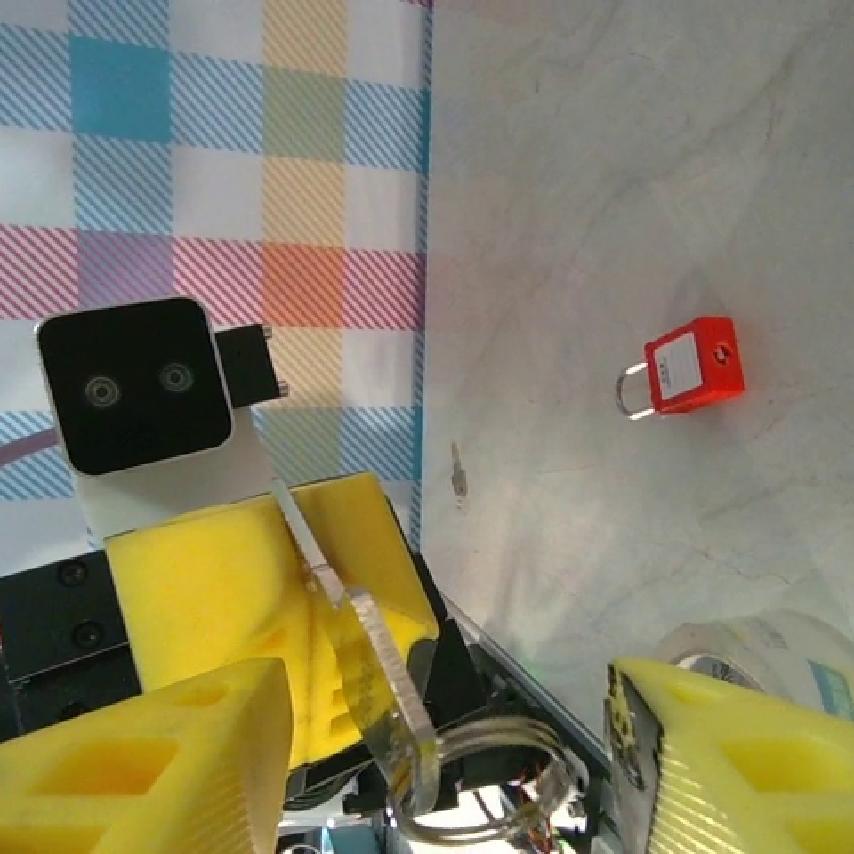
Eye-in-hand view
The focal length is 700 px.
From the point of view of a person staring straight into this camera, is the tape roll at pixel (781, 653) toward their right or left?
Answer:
left
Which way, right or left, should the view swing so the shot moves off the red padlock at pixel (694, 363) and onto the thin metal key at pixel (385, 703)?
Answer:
left
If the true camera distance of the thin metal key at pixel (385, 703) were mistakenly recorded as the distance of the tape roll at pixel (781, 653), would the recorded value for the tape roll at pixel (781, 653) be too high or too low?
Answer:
too low
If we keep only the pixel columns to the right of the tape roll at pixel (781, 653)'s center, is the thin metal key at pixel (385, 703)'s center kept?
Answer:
no
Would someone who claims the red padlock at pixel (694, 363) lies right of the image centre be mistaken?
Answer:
no
